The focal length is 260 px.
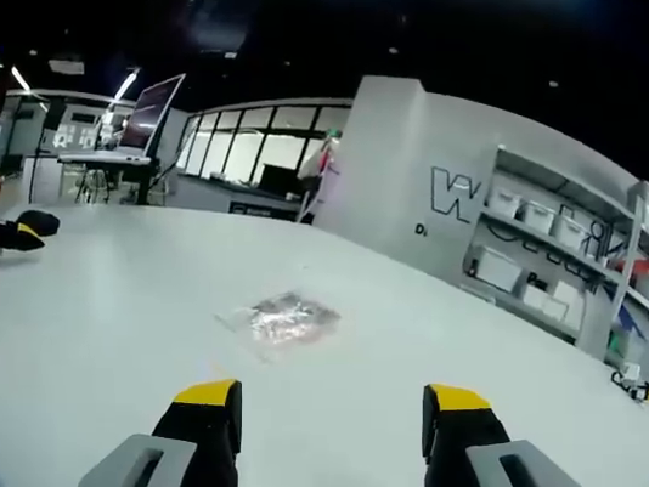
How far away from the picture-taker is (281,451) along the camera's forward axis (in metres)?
0.112

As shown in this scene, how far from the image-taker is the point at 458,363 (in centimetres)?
27.8

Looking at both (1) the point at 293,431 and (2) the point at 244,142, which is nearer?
(1) the point at 293,431

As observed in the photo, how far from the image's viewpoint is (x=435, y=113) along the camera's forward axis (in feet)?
7.997

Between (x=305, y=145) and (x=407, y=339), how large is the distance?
3841mm

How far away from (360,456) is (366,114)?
3.013 m

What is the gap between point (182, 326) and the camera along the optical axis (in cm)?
19.8

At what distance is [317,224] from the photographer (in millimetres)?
2875

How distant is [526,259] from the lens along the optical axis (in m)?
1.987

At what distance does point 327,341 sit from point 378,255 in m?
0.716

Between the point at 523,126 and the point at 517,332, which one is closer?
the point at 517,332

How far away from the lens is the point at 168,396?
0.393 ft

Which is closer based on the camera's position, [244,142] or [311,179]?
[311,179]

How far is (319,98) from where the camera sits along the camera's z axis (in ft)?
11.902

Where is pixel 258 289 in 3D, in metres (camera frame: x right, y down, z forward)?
(-0.089, 0.061, 0.331)

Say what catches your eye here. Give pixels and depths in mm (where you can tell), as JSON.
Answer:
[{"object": "resealable bag", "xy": [282, 317], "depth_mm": 278}, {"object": "white worktop", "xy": [103, 318]}]

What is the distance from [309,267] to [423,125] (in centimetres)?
267.8

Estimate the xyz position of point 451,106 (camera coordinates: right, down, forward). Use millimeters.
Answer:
(1408, -1588, 2345)
